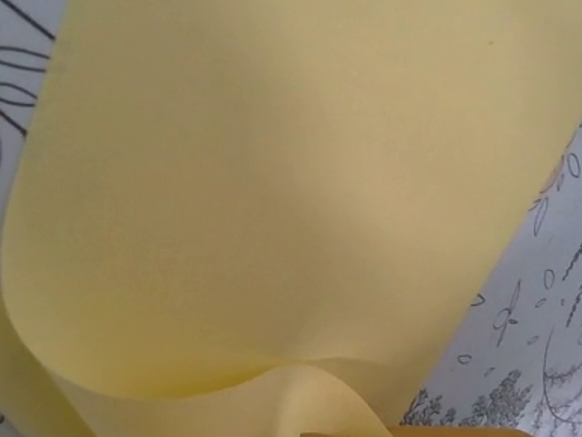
- For the log: distance between pixel (157,342) and pixel (251,368)? (Unit: mm)
- 20 millimetres
- How much extra depth does pixel (398,309) have over pixel (234,267)? (Unit: mm)
- 32 millimetres
- Now find how far pixel (18,392) is from pixel (398,309). (Unit: mm)
- 72 millimetres
- depth from camera for pixel (288,434)
(Unit: mm)
- 99 millimetres
- What's the depth of pixel (18,392) in this frame? (Unit: mm)
- 71 millimetres
